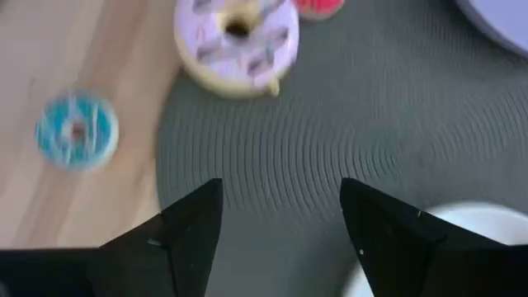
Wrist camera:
If the camera were rotated 180 degrees about its viewing axis, would the small blue donut at pixel (77, 128) appear to the left of the gripper?

no

If a robot sorting these two by position mixed up its rule and ordered them left-to-right instead of right-to-left, which comes first, the small blue donut at pixel (77, 128) or the pink-frosted donut at pixel (217, 48)?

the small blue donut

